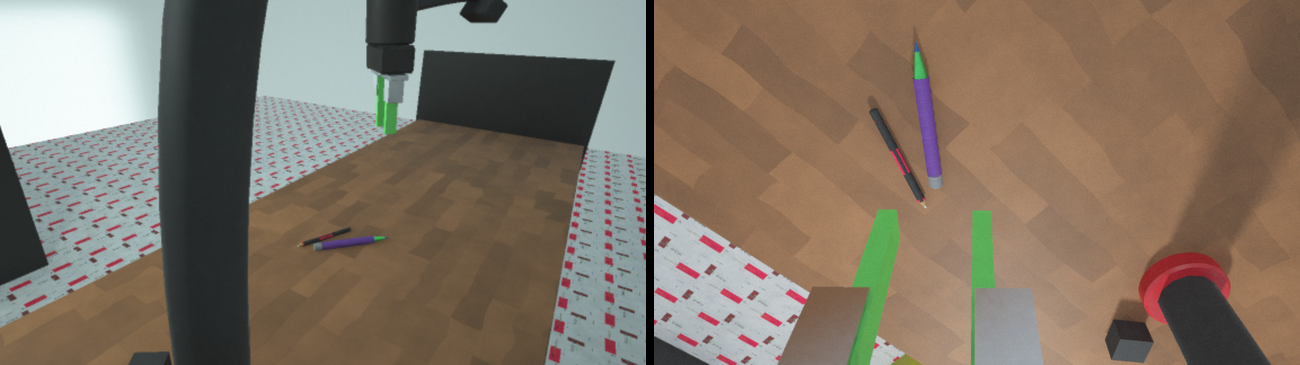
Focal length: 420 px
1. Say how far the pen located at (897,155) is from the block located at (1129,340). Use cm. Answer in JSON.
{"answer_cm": 32.6}
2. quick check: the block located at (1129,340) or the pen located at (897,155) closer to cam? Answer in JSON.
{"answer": "pen"}
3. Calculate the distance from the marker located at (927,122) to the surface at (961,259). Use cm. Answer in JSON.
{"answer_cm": 16.3}
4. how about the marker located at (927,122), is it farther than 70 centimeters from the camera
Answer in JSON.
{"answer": false}
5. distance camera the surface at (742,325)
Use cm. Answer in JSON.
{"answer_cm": 180.6}
